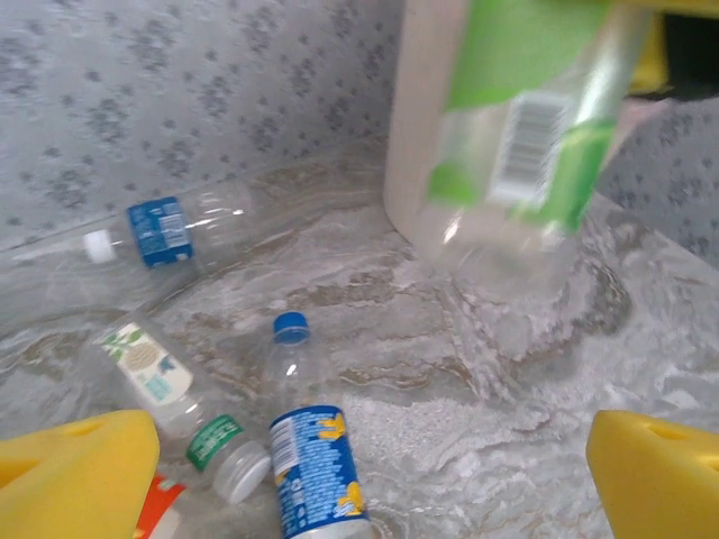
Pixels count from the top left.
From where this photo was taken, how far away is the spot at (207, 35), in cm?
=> 44.8 centimetres
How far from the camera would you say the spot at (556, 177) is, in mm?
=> 137 millimetres
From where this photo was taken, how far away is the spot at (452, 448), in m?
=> 0.363 metres
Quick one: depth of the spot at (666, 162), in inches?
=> 24.2 inches
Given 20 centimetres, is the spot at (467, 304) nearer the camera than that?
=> No
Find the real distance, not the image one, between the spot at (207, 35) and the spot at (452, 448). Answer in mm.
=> 461 millimetres
